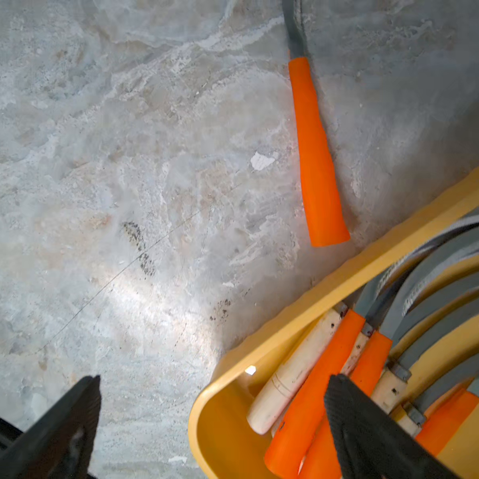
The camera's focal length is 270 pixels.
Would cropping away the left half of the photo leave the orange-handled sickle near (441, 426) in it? yes
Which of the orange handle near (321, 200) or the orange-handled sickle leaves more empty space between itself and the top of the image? the orange-handled sickle
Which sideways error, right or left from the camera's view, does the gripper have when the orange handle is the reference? left
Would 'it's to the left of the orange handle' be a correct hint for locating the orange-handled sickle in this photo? no
